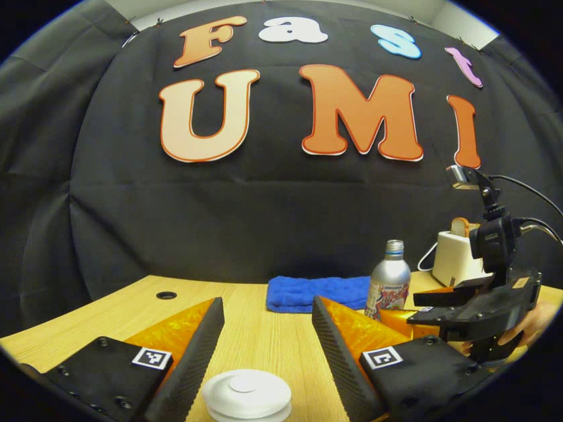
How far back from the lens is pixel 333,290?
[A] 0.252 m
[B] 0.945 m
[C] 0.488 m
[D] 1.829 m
[C]
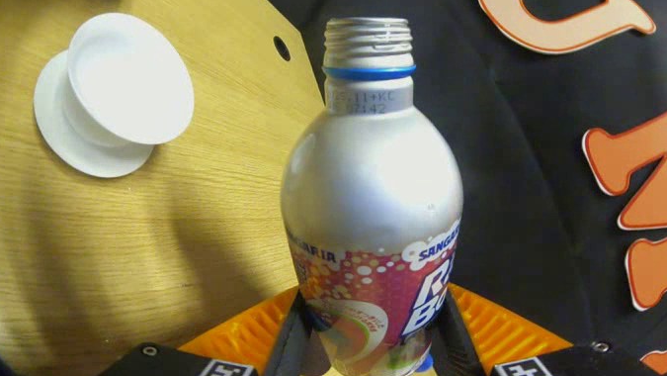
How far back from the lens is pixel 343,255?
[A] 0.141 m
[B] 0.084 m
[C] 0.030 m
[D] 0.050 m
[B]
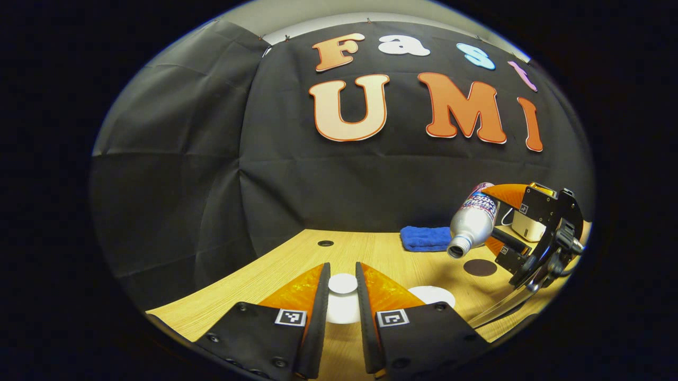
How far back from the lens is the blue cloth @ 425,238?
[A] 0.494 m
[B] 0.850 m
[A]
